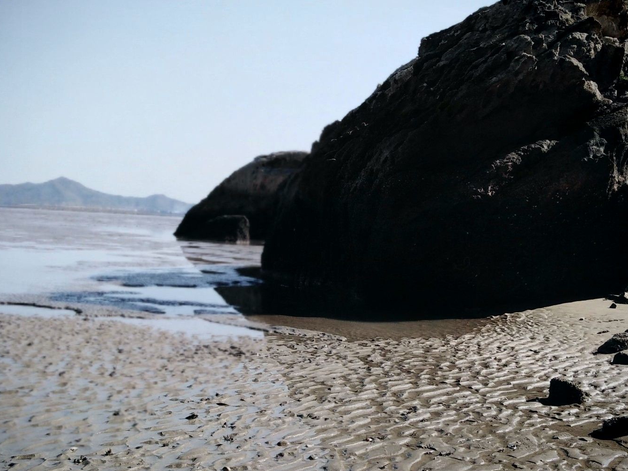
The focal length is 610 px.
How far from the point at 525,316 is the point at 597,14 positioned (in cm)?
846

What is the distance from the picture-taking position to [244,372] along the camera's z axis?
8.29 m

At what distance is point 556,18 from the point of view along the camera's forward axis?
13.9m

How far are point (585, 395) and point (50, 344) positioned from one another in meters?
7.84

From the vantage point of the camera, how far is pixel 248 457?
526cm

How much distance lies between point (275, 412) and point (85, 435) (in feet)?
6.25

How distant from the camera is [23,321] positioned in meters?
11.4

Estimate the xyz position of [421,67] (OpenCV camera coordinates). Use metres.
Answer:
(2.87, -4.50, 16.24)

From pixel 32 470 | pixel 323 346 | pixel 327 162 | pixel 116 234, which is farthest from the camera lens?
pixel 116 234

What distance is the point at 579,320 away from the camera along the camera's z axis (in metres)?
10.9

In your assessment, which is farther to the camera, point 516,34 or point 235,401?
point 516,34

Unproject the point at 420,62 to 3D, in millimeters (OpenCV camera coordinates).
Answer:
(2890, -4691, 16412)

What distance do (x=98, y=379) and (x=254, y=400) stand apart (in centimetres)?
227

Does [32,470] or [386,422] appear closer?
[32,470]

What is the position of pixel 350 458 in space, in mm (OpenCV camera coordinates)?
(317, 1914, 5180)

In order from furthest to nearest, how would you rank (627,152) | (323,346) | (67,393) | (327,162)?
1. (327,162)
2. (627,152)
3. (323,346)
4. (67,393)

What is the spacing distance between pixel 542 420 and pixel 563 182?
7.76 metres

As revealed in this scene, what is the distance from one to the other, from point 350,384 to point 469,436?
2189 millimetres

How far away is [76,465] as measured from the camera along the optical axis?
511cm

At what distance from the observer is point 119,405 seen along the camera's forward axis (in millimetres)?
6785

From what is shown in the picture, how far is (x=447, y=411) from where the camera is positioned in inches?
249

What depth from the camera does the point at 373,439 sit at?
5.61 metres

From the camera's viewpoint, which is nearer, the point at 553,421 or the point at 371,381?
the point at 553,421
